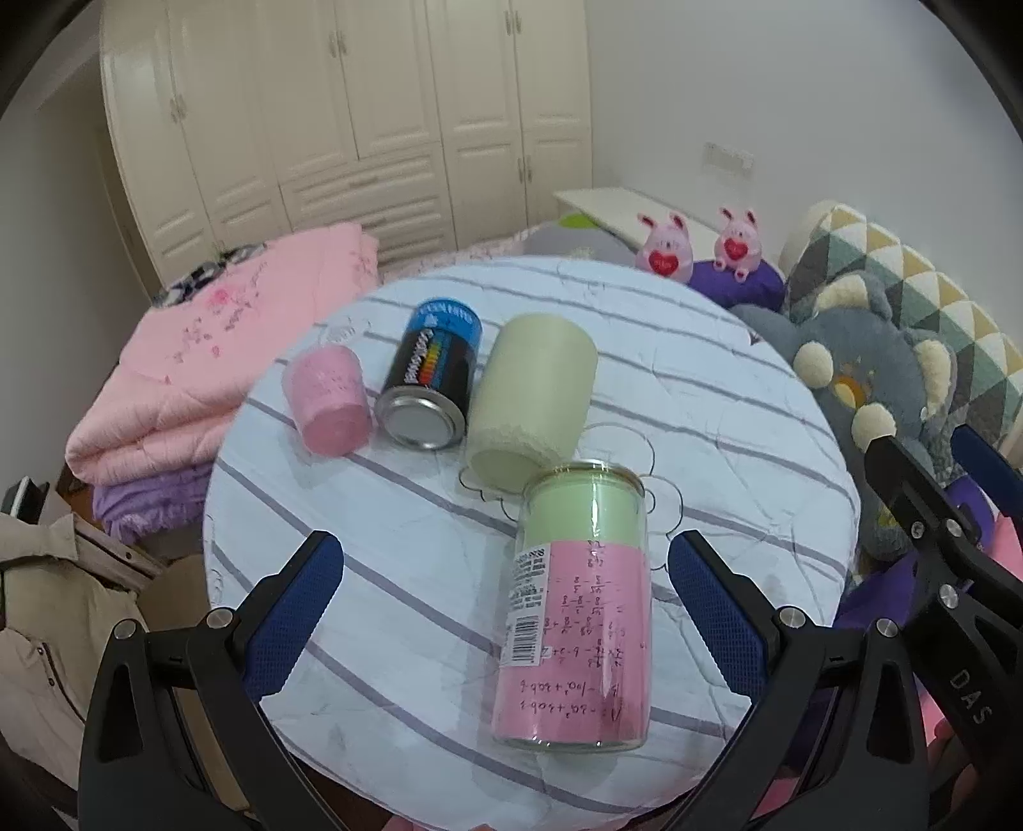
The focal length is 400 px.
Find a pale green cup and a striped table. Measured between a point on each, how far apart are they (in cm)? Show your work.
Pale green cup: at (531, 403), depth ≈ 22.6 cm
Striped table: at (704, 410), depth ≈ 28.7 cm
Gap across the image ≈ 14.5 cm
Depth gap = 28.7 - 22.6 = 6.1 cm
Total distance = sqrt(gap across the image^2 + depth gap^2) = sqrt(14.5^2 + 6.1^2) = 15.7 cm
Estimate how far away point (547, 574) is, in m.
0.153
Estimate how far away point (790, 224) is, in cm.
84.2
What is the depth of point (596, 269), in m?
0.454
